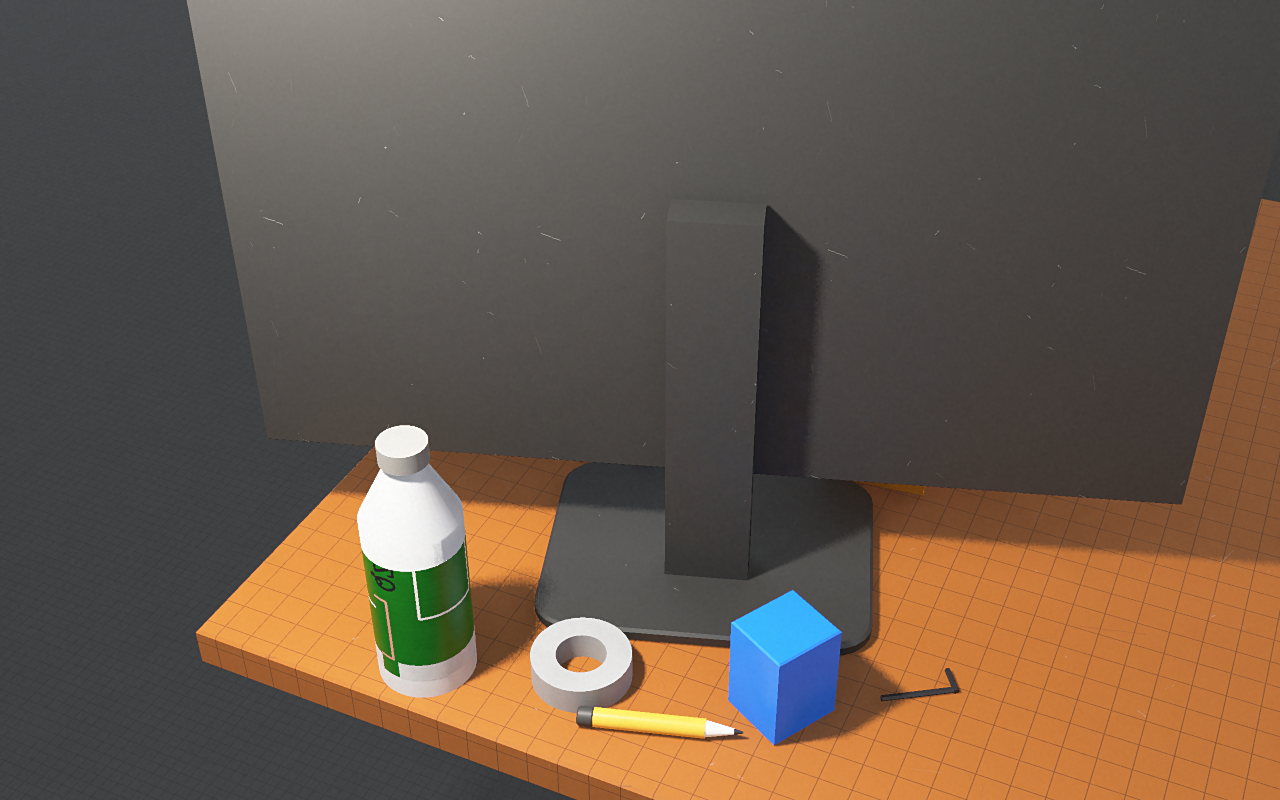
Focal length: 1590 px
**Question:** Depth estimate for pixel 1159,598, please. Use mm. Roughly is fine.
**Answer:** Pixel 1159,598 sits about 1048 mm away.

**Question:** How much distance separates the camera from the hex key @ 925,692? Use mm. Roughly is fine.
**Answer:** It's about 977 mm away.

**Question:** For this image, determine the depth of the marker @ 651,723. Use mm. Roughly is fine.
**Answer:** Depth: 950 mm.

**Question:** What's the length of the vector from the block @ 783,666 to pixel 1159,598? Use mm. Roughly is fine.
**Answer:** Roughly 296 mm in a straight line.

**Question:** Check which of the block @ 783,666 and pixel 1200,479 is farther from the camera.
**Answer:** Pixel 1200,479 is the more distant one.

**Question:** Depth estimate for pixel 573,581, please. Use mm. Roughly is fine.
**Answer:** Its depth is about 1049 mm.

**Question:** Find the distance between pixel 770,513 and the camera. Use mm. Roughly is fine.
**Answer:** Estimated at 1104 mm.

